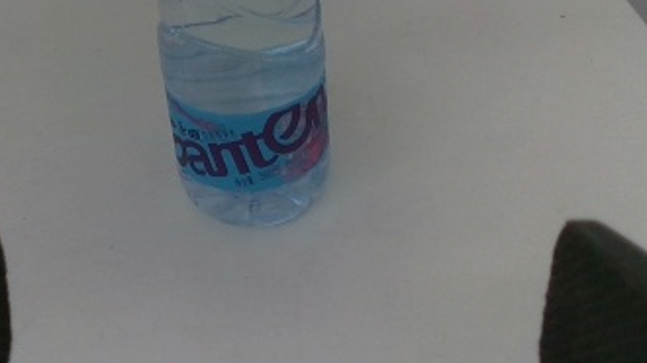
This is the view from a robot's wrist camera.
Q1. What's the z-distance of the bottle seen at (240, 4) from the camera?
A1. around 316 millimeters

